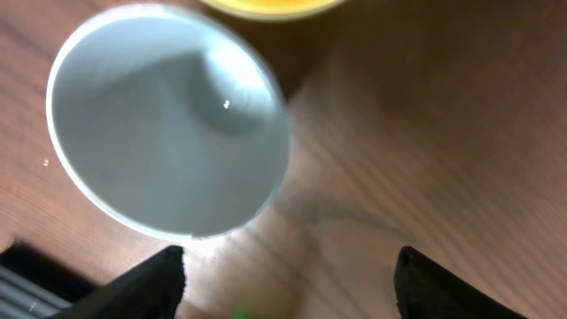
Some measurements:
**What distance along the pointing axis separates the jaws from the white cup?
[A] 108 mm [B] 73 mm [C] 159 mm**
B

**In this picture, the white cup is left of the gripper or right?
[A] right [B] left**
B

